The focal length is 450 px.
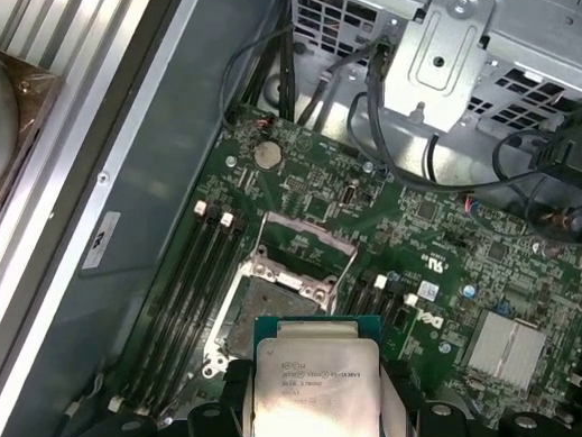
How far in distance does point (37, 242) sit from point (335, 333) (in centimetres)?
12.3

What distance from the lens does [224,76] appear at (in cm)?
28.8

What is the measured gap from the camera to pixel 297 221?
32.4 centimetres

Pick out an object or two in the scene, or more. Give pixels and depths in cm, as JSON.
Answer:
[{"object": "cpu cover", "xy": [322, 236], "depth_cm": 32.3}]

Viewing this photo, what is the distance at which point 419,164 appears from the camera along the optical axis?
33.9cm

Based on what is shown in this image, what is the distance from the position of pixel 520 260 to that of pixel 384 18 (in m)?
0.195

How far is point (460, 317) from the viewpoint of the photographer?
319mm

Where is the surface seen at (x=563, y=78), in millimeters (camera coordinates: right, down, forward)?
(155, -80, 247)

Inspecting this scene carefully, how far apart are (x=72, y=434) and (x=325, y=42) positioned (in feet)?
1.051

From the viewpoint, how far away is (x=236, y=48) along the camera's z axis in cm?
28.9

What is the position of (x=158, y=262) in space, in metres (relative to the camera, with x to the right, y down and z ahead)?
(-0.095, 0.031, 0.322)

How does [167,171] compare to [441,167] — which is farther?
[441,167]

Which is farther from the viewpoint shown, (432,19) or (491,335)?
(491,335)

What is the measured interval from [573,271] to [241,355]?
24.7 centimetres

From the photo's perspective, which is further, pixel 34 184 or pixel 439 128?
pixel 34 184

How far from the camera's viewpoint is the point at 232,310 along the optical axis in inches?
12.66

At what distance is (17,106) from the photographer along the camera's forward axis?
0.345 meters

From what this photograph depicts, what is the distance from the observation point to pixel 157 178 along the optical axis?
9.66 inches
